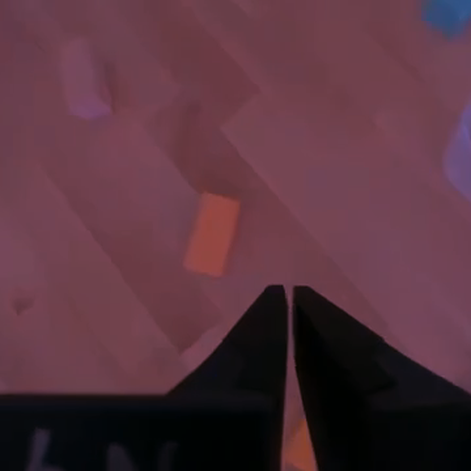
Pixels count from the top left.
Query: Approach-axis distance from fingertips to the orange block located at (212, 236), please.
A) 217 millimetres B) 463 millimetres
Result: A)
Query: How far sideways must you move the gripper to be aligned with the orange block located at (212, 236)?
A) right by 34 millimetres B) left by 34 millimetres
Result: B)
